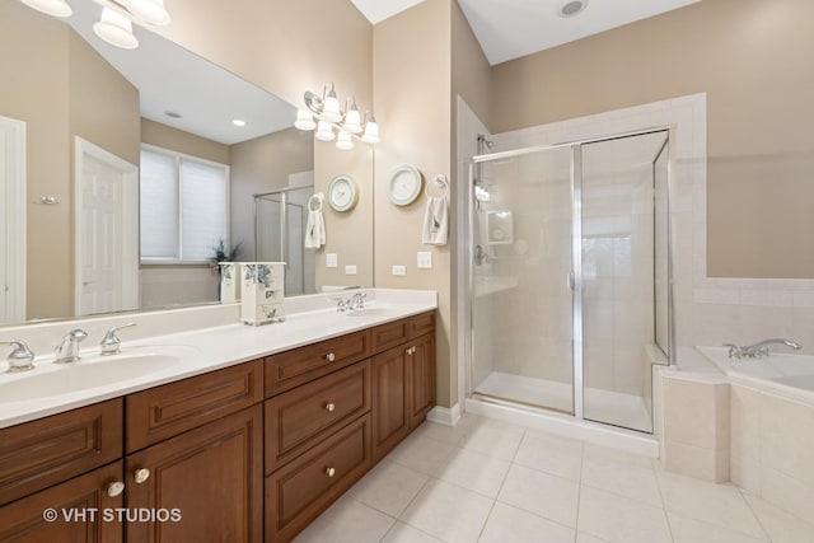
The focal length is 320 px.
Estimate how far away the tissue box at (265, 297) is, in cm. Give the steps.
Endpoints: (262, 262), (262, 324)
Real span ≈ 31.6 cm
Apparent span = 324 - 262 = 62 px
Distance = focal length * real span / apparent span = 320 * 31.6 / 62 = 163.1 cm
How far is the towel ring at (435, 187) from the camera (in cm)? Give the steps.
Endpoints: (424, 187), (449, 187)
Real span ≈ 17.8 cm
Apparent span = 449 - 424 = 25 px
Distance = focal length * real span / apparent span = 320 * 17.8 / 25 = 227.8 cm
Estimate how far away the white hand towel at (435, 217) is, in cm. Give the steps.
Endpoints: (436, 196), (434, 245)
Real span ≈ 34.6 cm
Apparent span = sqrt((436 - 434)^2 + (245 - 196)^2) = 49 px
Distance = focal length * real span / apparent span = 320 * 34.6 / 49 = 226.0 cm
